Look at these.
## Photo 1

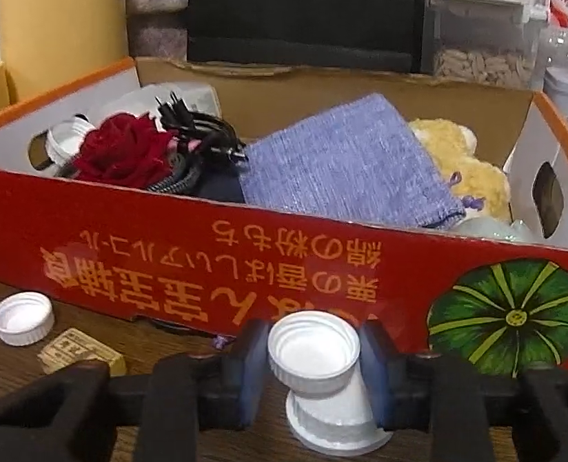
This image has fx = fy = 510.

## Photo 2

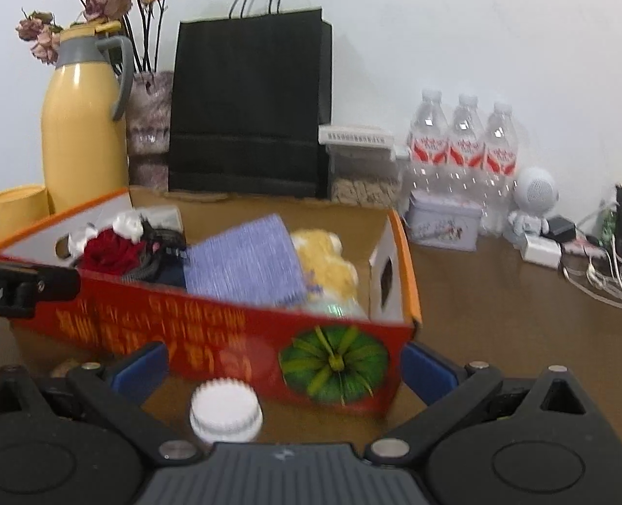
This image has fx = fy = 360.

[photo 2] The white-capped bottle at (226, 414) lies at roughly 17.3 cm from the camera.
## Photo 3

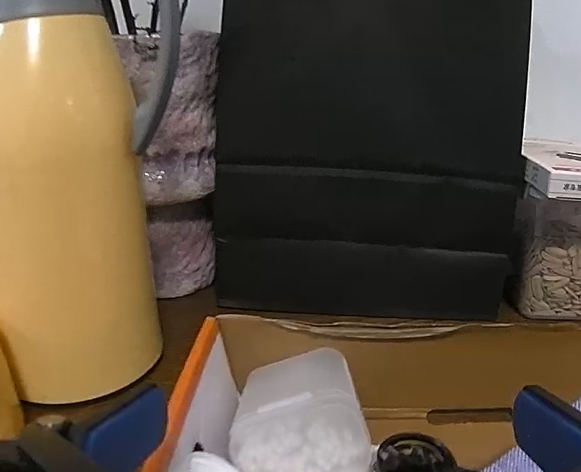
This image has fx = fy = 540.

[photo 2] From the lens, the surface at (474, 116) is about 51.7 cm away.
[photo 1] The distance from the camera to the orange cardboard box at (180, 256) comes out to 18.9 cm.
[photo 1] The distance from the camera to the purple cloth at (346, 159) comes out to 25.7 cm.
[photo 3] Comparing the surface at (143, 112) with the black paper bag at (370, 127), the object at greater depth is the black paper bag at (370, 127).
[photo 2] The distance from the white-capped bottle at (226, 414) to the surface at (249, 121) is 44.3 cm.
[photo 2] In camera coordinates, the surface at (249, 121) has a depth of 51.3 cm.
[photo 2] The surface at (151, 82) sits 51.1 cm from the camera.
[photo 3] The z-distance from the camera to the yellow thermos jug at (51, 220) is 29.6 cm.
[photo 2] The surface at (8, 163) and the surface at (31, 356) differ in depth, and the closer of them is the surface at (31, 356).
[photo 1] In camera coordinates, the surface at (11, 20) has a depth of 41.2 cm.
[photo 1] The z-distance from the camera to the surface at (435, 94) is 34.5 cm.
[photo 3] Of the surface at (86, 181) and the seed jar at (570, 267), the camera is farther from the seed jar at (570, 267).
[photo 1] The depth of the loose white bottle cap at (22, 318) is 20.9 cm.
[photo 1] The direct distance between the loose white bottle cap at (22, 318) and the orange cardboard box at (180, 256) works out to 8.8 cm.
